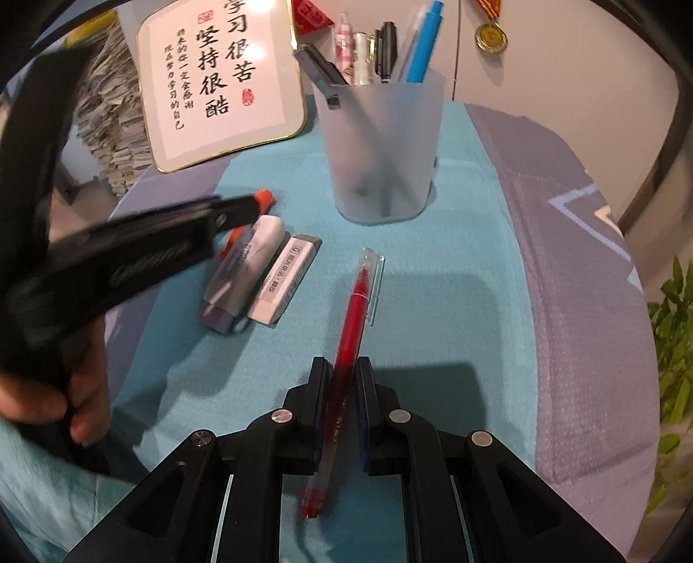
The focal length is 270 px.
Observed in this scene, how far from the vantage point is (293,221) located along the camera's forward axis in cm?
18.0

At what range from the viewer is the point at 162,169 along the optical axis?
0.240 m

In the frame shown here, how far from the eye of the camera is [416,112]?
103mm

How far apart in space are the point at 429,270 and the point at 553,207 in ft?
0.477

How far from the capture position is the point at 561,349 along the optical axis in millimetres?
117

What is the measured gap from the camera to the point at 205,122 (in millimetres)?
215

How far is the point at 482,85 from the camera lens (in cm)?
34.0

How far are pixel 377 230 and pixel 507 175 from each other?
143mm

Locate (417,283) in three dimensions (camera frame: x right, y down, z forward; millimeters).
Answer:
(41, -7, 148)

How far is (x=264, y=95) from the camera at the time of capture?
206 millimetres

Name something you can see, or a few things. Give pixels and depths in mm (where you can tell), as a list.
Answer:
- frosted pen cup (383, 147): 120 mm
- red pen (353, 316): 137 mm
- pale glue stick (256, 256): 145 mm
- desk (477, 243): 158 mm
- white eraser (286, 279): 144 mm
- orange marker (264, 198)

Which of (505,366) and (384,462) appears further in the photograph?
(505,366)

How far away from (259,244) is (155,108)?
0.844ft

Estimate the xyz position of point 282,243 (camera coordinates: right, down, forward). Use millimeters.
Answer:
(-40, -33, 165)

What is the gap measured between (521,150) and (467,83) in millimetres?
287

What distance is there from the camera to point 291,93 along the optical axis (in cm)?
20.8

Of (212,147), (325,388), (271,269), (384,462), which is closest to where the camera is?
(384,462)

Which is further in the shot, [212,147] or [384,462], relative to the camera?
[212,147]
